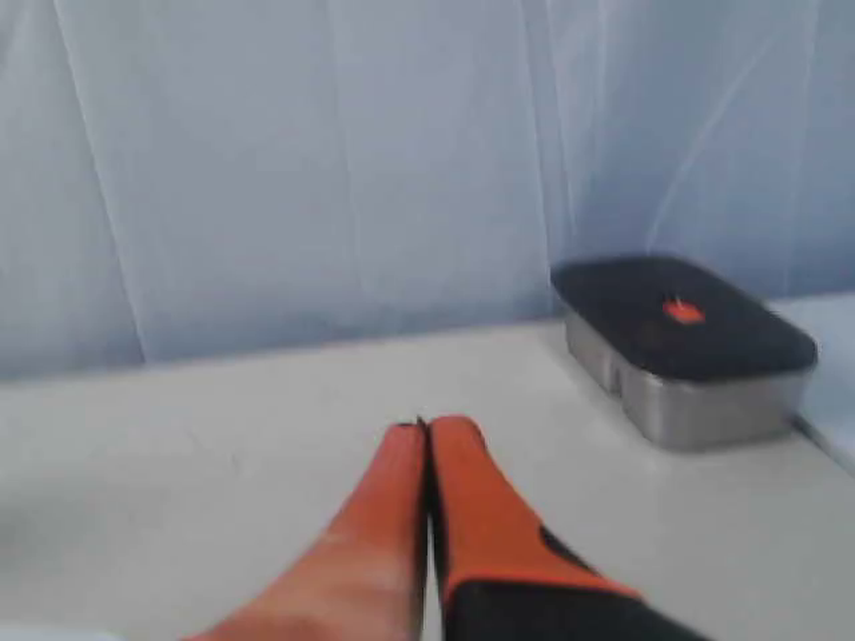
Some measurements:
* **gap fingertips the dark-lidded metal box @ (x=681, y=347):** 43.6 centimeters
